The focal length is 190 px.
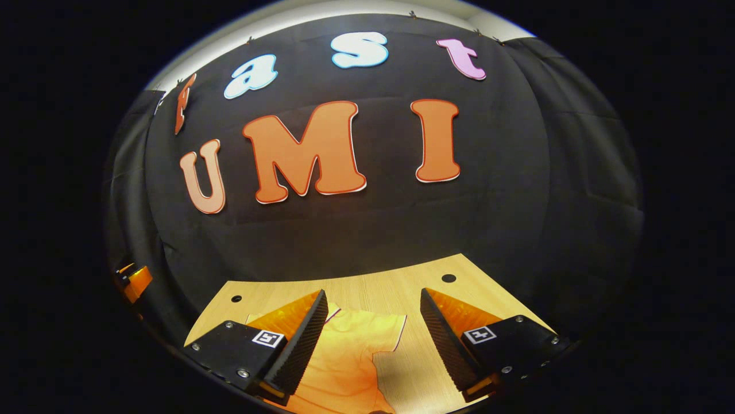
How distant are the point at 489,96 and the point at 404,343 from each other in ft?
3.219

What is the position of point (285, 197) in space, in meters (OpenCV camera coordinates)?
(-0.269, -0.055, 0.559)

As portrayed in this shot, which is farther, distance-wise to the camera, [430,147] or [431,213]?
[431,213]

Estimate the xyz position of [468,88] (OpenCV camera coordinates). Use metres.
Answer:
(0.366, -0.514, 0.452)

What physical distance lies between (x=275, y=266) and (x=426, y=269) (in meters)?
0.614

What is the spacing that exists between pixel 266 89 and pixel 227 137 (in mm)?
224

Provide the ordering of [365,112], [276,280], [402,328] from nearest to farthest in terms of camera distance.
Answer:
[402,328] → [365,112] → [276,280]

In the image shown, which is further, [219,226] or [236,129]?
[219,226]

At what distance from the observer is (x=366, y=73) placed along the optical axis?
424mm

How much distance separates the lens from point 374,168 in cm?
54.8

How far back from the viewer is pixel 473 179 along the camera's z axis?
587 mm

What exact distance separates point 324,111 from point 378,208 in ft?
1.285

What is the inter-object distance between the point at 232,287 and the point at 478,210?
1152mm

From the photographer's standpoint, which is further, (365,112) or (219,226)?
(219,226)

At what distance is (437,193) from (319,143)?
1.397 feet

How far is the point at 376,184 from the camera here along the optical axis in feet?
1.871

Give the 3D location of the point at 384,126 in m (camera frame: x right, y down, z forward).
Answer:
(0.048, -0.292, 0.498)

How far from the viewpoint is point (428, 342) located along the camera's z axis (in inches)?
13.31

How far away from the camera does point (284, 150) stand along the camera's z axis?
49.7 cm

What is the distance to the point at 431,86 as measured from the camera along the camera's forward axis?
0.450 m

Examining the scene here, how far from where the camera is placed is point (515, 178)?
1.968 ft

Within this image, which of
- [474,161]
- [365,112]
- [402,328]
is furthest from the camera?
[474,161]

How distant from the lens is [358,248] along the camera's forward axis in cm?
66.7
